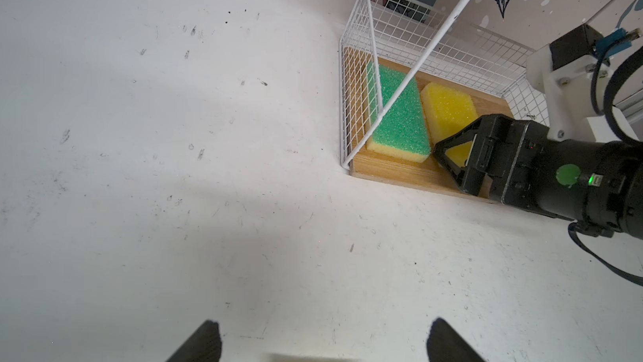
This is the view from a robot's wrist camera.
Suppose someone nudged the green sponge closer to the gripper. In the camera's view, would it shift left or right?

Left

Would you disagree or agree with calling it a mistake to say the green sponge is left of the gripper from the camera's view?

Agree

